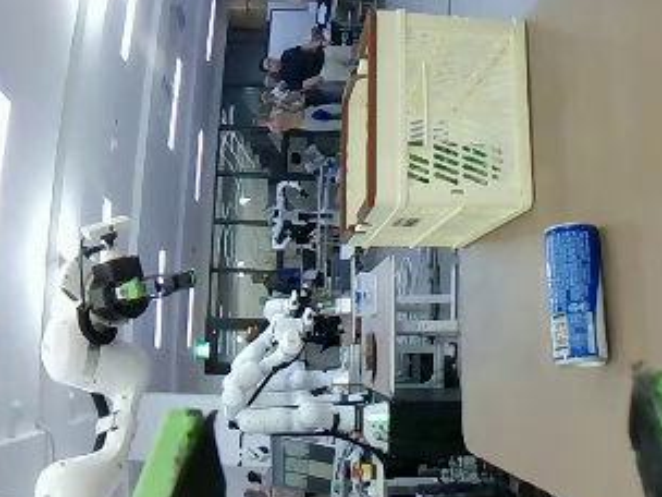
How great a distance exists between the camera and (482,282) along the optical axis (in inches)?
46.39

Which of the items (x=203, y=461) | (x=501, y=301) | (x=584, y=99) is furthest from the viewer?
(x=501, y=301)

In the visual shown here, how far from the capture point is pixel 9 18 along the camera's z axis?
123.12 inches

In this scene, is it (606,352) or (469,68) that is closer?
(606,352)

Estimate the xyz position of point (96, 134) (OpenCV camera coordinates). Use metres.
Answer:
(-1.328, -0.620, 4.240)

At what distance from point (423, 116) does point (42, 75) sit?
3110 millimetres

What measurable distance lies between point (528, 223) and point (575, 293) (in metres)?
0.27

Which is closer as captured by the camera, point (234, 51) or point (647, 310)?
point (647, 310)

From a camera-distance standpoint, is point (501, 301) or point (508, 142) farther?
point (501, 301)

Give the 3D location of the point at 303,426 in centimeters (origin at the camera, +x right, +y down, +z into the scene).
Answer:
(-11.2, 67.4, 292.4)

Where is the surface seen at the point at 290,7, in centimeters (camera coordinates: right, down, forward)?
(-27.9, -152.5, 482.4)

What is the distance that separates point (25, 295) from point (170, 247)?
1456 mm

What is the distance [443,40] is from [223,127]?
4.11m

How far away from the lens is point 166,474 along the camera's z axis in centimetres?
12.0

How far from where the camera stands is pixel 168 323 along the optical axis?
497.7 centimetres

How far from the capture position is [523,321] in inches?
38.14

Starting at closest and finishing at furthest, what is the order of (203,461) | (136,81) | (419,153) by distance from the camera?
(203,461) → (419,153) → (136,81)

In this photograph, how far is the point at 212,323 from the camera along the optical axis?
500.2cm

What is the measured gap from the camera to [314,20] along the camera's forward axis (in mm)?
4809

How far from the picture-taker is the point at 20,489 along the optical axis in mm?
3343

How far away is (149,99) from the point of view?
15.653 ft

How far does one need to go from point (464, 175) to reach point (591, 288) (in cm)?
27.4

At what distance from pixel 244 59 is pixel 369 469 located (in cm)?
296.3
